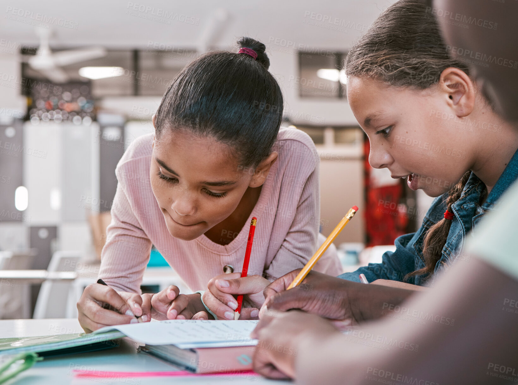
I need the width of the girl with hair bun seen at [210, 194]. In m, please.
0.312 m.
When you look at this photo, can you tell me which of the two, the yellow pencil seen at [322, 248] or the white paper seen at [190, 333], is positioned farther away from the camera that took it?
The yellow pencil.
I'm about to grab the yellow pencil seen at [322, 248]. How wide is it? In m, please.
0.007 m.
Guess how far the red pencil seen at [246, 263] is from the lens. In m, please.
0.899 m.
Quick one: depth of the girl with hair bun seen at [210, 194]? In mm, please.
848 mm.
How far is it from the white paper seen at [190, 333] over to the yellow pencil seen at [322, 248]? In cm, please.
20.6 cm.
